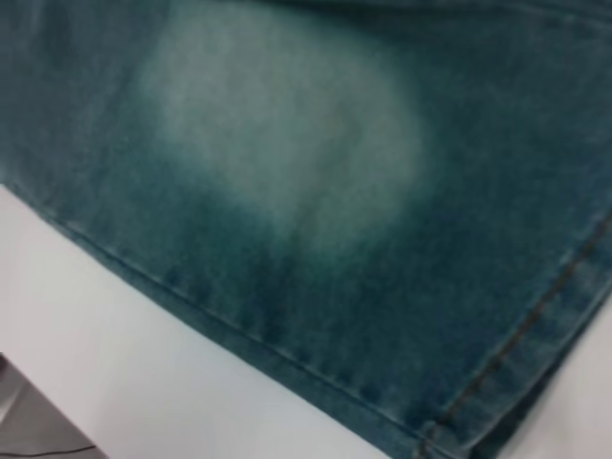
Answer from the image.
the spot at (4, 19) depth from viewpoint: 41.3 centimetres
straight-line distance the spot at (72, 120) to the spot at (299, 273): 19.5 centimetres
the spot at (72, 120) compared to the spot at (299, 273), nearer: The spot at (299, 273)
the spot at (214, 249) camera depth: 30.1 centimetres
